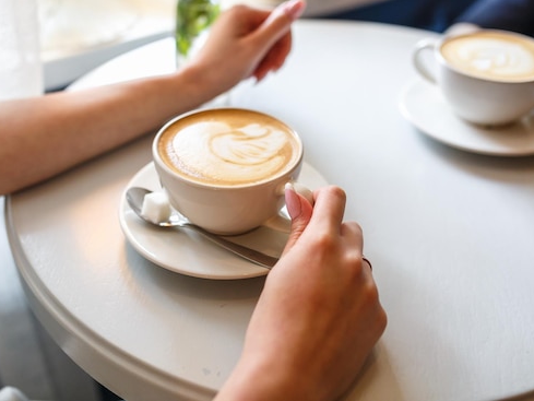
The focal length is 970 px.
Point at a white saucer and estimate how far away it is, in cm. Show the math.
Position in the image: (198, 247)
Endpoints: (126, 236), (285, 240)
Size in the image = sqrt((285 - 126)^2 + (240 - 236)^2) = 159 px
True size: about 11.6 cm
Distance from the camera = focal length * true size / size in the image = 970 * 11.6 / 159 = 70.8 cm
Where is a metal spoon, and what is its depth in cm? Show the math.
Position in the image: (184, 223)
Endpoints: (127, 197), (273, 266)
Size in the image = sqrt((273 - 127)^2 + (266 - 197)^2) = 161 px
True size: about 12.1 cm
Distance from the camera = focal length * true size / size in the image = 970 * 12.1 / 161 = 72.9 cm
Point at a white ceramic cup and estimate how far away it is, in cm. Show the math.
Position in the image: (227, 167)
Endpoints: (154, 161), (298, 173)
Size in the image = sqrt((298 - 154)^2 + (173 - 161)^2) = 144 px
True size: about 10.6 cm
Distance from the camera = focal length * true size / size in the image = 970 * 10.6 / 144 = 71.4 cm
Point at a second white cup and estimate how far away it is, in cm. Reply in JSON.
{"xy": [488, 73], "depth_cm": 87.1}
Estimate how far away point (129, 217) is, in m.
0.735
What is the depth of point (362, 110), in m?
0.924
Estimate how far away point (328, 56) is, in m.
1.027
